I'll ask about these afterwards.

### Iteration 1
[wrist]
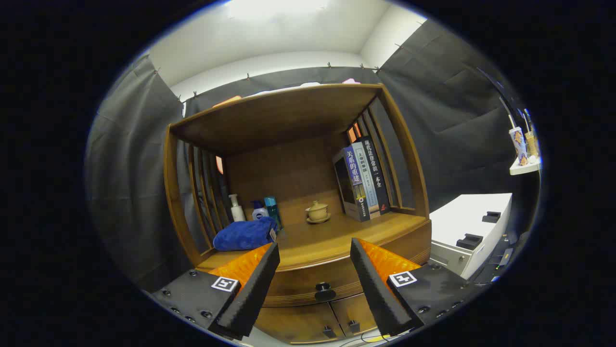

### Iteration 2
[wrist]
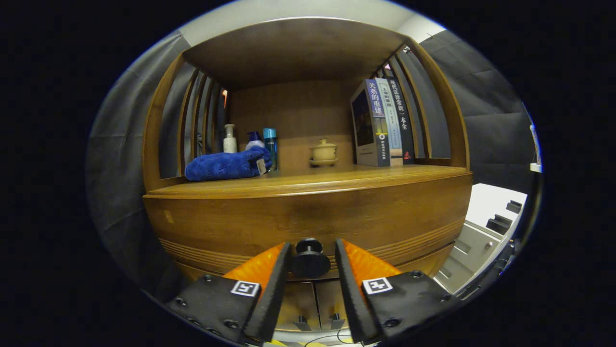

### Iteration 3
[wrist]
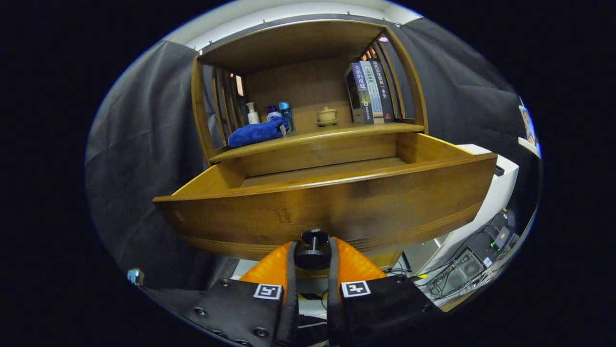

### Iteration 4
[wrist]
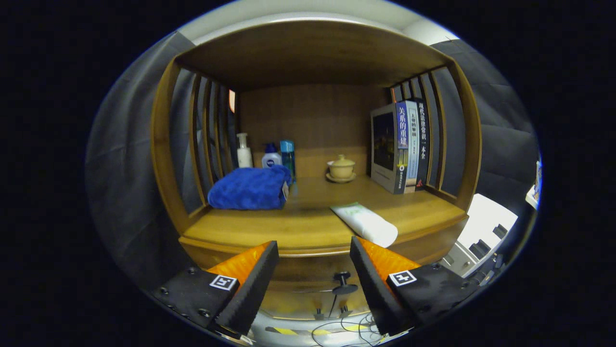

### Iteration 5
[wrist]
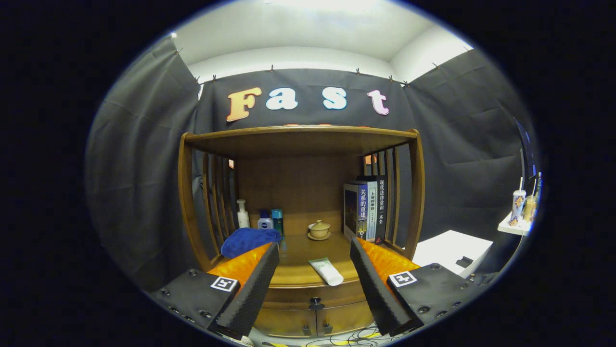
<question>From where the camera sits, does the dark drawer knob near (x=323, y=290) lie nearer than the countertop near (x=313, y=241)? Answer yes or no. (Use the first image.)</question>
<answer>Yes.</answer>
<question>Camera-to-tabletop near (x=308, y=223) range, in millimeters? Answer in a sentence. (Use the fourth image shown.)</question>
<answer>That's 255mm.</answer>
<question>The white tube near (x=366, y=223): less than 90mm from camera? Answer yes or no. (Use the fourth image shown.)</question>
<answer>No.</answer>
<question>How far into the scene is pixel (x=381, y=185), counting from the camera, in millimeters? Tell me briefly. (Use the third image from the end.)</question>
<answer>About 136mm.</answer>
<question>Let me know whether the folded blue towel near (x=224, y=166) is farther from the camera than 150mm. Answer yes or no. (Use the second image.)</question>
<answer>Yes.</answer>
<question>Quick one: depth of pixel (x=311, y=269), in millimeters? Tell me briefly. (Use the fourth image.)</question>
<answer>Depth: 190mm.</answer>
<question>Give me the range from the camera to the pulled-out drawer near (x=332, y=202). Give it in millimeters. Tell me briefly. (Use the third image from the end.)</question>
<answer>Roughly 145mm.</answer>
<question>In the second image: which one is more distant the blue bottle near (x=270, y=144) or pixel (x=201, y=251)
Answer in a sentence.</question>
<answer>The farther one is the blue bottle near (x=270, y=144).</answer>
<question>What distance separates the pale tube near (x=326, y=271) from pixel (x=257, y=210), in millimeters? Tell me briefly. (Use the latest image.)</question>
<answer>422mm or so.</answer>
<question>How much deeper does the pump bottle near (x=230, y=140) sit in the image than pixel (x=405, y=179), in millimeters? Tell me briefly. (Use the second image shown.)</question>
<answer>Around 286mm, I think.</answer>
